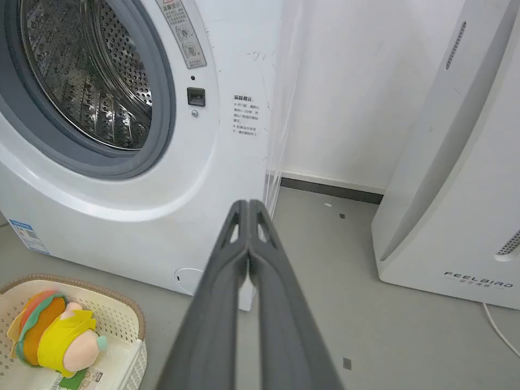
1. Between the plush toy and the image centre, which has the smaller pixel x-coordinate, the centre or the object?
The object
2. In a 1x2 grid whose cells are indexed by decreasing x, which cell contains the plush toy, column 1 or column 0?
Column 1
